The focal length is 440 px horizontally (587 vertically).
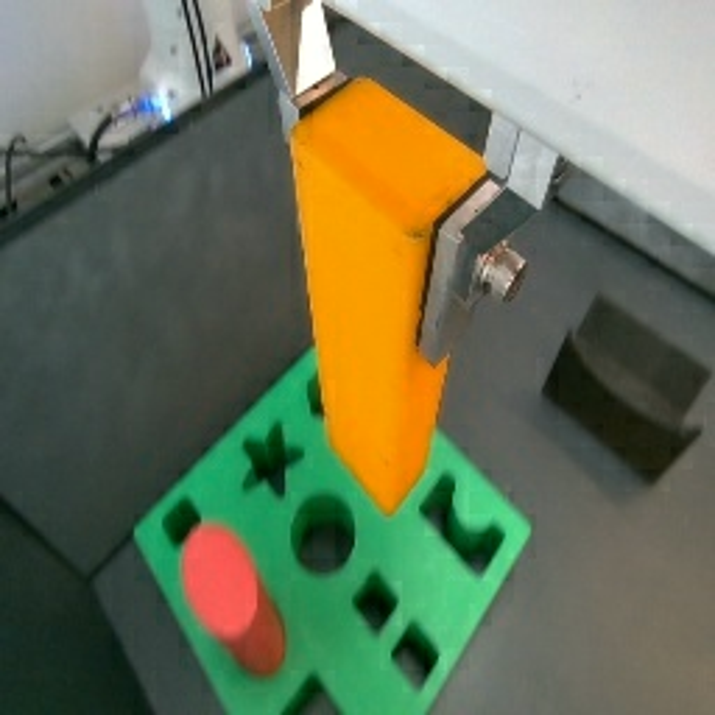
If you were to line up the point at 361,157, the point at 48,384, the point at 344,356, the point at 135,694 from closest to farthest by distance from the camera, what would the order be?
the point at 361,157, the point at 344,356, the point at 135,694, the point at 48,384

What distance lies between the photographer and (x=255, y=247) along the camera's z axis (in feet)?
1.493

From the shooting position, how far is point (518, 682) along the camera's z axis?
0.342 meters

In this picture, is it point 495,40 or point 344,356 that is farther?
point 344,356

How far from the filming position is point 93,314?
37.9cm

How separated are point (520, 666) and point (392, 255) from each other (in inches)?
13.18

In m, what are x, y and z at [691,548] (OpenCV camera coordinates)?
(0.305, 0.126, 0.385)

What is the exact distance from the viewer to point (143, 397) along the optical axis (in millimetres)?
404

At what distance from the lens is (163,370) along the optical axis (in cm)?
41.2

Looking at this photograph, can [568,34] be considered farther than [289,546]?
No

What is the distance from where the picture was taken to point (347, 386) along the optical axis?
0.179 meters

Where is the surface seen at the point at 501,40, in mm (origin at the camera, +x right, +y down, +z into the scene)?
(25, -40, 72)

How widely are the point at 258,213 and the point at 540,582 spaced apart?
0.375m

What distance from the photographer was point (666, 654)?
348 millimetres

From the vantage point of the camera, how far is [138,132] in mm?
639

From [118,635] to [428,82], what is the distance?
57.2 centimetres

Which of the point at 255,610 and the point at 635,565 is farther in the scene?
the point at 635,565

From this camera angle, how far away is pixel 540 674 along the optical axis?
344mm

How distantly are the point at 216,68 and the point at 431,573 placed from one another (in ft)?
1.746

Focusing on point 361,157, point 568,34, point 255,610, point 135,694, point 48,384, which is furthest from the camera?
point 48,384

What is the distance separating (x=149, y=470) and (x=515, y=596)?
340 mm

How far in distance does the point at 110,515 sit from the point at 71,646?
0.305 ft

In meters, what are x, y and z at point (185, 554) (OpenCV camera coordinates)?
(-0.091, 0.081, 0.242)
